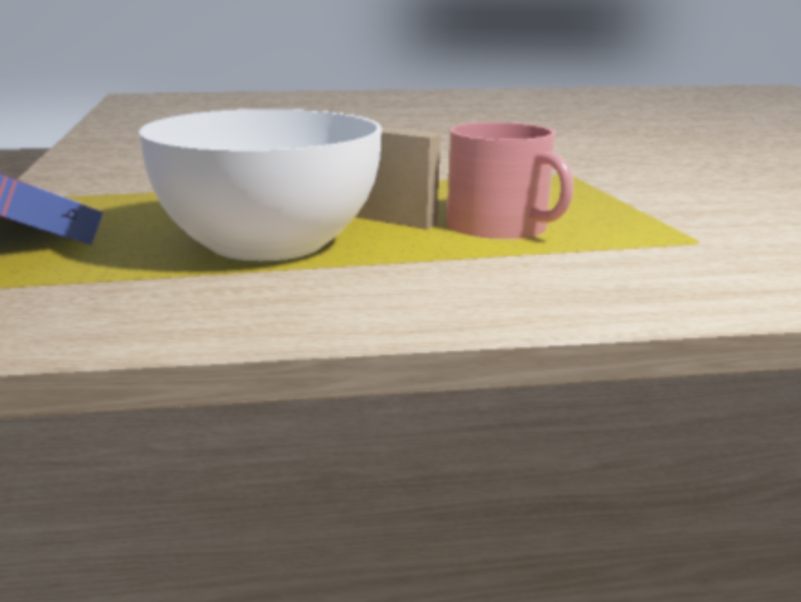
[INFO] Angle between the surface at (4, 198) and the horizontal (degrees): 90 degrees
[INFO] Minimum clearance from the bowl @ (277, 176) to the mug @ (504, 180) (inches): 2.6 inches
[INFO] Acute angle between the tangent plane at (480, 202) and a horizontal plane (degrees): 90 degrees
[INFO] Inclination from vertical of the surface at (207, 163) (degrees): 2 degrees
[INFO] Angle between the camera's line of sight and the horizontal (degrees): 21 degrees
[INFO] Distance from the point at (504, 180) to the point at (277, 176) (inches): 7.8 inches
